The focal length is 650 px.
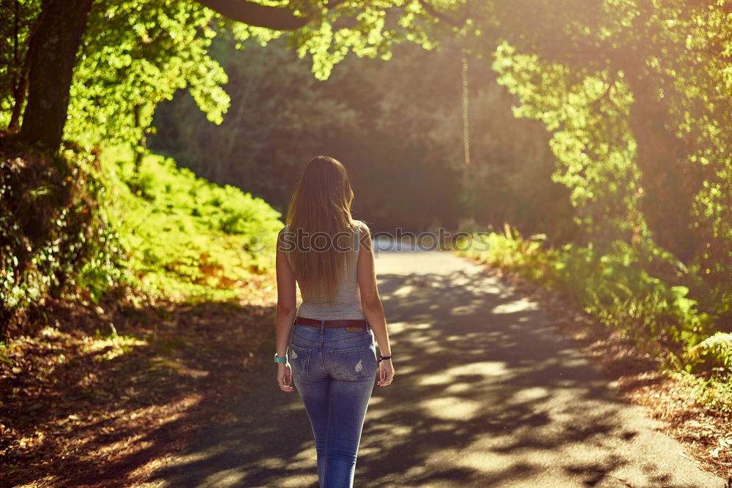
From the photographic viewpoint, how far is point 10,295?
731 cm

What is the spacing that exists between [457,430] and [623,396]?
6.49 feet

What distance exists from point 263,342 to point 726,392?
5.78 m

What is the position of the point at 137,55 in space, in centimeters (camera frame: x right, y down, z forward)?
(-404, -334, 1152)

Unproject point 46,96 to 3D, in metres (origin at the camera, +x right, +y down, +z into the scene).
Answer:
(-4.19, -1.94, 8.54)

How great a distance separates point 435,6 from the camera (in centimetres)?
1513

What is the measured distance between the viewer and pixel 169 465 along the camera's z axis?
198 inches

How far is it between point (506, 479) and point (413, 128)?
38028 mm

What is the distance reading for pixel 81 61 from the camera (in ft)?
33.4

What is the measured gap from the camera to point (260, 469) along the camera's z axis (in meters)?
5.00

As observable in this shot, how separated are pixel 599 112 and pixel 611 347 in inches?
222

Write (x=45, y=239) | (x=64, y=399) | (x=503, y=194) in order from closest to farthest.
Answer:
(x=64, y=399), (x=45, y=239), (x=503, y=194)

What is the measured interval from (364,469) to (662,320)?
578cm

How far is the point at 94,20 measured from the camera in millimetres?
10000

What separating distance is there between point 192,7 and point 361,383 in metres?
10.4

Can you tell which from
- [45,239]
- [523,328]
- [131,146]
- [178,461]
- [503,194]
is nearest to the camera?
[178,461]

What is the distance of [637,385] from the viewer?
6918mm

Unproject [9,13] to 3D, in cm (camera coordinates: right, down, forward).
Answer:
(-470, -305, 860)

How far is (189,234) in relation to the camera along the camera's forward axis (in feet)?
42.5

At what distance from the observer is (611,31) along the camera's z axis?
10500 mm

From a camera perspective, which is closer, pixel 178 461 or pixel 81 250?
pixel 178 461

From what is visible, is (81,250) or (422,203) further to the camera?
(422,203)

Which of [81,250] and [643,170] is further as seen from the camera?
[643,170]
